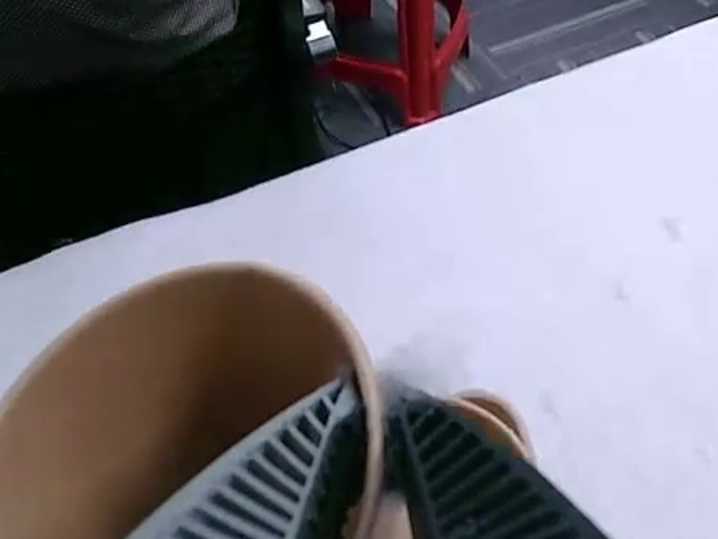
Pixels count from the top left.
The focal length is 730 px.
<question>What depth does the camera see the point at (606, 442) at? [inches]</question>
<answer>14.1</answer>
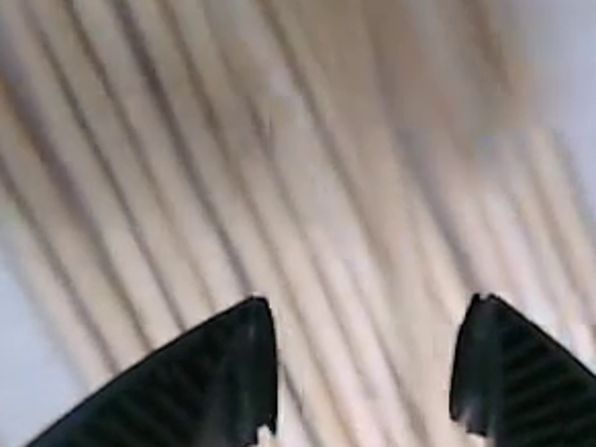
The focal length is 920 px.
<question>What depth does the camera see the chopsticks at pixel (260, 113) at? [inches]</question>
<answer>6.3</answer>
